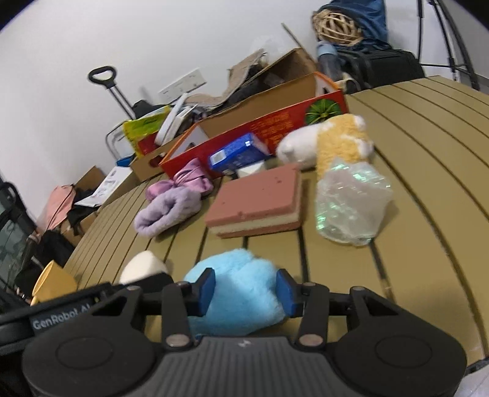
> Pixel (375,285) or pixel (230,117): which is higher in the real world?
pixel (230,117)
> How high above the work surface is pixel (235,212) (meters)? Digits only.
0.031
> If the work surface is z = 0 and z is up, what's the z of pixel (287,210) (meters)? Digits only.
0.024
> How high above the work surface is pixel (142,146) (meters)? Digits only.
0.100
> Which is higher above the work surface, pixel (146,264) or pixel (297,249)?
pixel (146,264)
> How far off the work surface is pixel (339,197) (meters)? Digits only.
0.045
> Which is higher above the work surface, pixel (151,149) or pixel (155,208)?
pixel (151,149)
